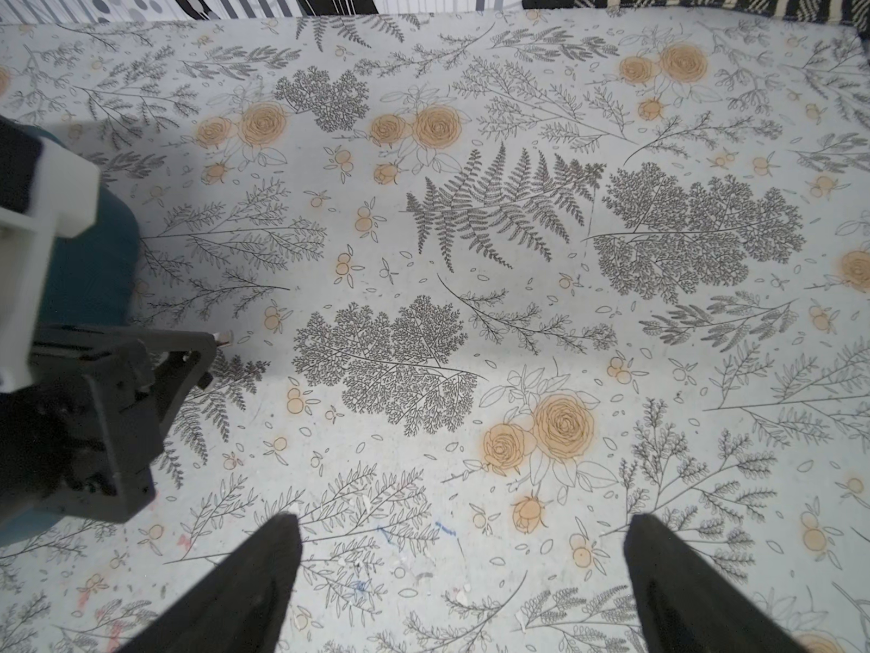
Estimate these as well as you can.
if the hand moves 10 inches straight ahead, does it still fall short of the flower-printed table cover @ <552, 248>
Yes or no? no
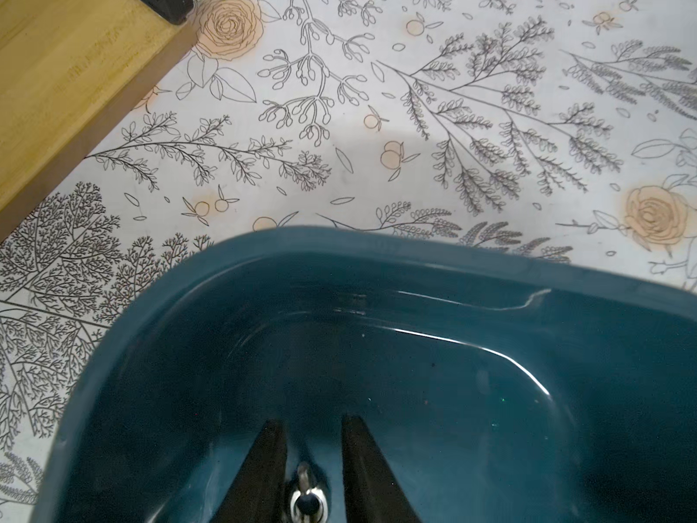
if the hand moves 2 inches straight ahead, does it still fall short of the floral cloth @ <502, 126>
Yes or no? yes
